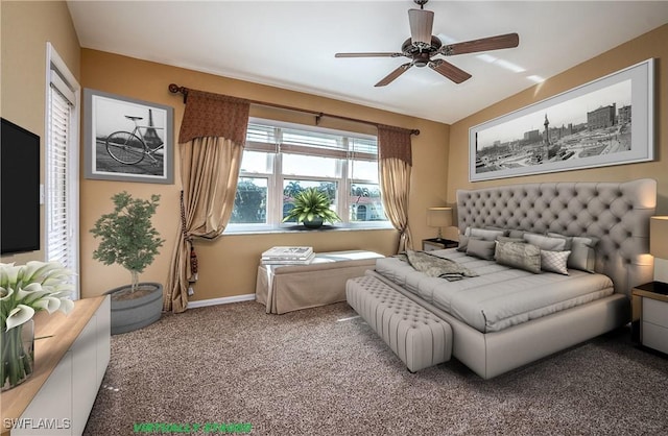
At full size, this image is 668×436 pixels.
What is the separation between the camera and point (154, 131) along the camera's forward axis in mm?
2562

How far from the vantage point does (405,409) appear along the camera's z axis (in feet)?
4.43

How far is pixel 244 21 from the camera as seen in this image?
6.64 ft

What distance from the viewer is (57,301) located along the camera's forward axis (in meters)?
0.85

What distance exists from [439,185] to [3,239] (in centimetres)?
460

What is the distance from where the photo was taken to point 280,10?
6.25 feet

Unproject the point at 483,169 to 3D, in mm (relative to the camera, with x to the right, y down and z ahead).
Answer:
(2232, -723, 3545)

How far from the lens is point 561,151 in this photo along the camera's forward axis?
266cm

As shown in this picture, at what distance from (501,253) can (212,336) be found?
9.45 ft

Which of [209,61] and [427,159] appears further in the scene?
[427,159]

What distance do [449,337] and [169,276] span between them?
110 inches

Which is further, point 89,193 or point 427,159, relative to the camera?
point 427,159

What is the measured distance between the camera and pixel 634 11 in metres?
1.86

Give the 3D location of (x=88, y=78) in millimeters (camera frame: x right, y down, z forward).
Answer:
(-2404, -1363, 2326)

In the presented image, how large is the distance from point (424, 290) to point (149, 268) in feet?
9.26

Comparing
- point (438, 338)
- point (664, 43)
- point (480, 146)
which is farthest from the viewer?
point (480, 146)

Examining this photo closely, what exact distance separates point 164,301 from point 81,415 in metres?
1.63

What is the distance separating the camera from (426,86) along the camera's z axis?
296 centimetres

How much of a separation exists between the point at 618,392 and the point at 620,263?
1.27 meters

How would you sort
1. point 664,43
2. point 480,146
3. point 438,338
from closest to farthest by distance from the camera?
point 438,338, point 664,43, point 480,146

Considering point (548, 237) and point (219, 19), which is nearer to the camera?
point (219, 19)

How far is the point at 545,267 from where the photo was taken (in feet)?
7.22

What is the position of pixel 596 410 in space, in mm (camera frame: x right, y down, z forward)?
(1476, 1083, 1338)
